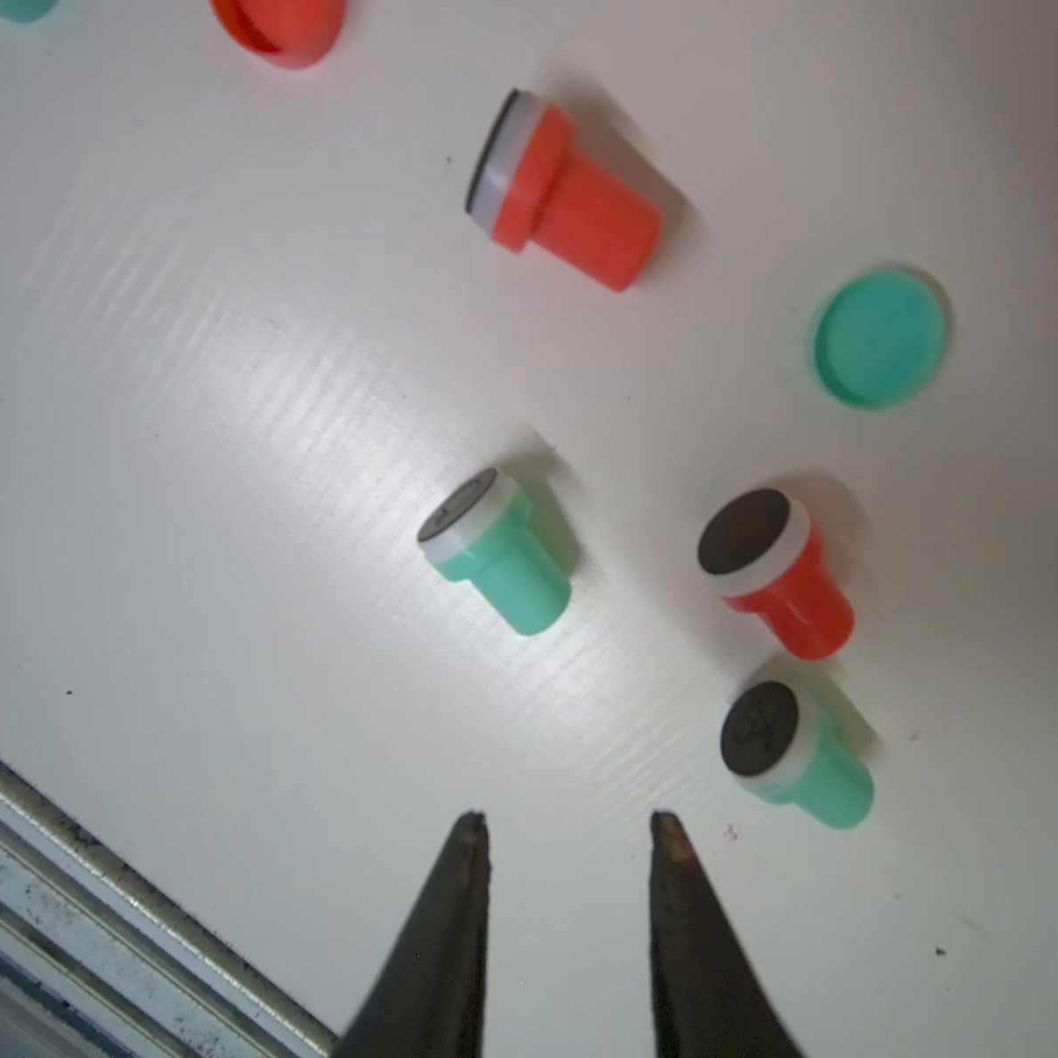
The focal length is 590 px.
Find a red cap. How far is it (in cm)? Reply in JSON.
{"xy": [280, 41], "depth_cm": 12.8}
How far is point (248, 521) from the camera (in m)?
0.16
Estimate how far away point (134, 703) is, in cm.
18.0
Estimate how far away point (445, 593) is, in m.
0.16
